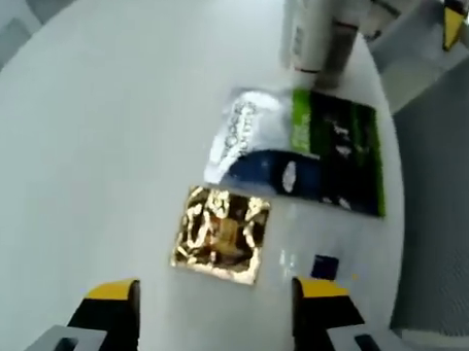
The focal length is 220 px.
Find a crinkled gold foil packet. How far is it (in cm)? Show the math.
Location: (221, 235)
Edges: (181, 223), (262, 243)
Apparent size = √((262 - 181)² + (243 - 223)²) = 83 px
Physical size ≈ 6.2 cm
Distance from the camera = focal length × physical size / apparent size = 220 × 6.2 / 83 = 16.4 cm
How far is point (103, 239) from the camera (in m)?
0.166
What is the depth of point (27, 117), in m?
0.260
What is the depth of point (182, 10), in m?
0.306
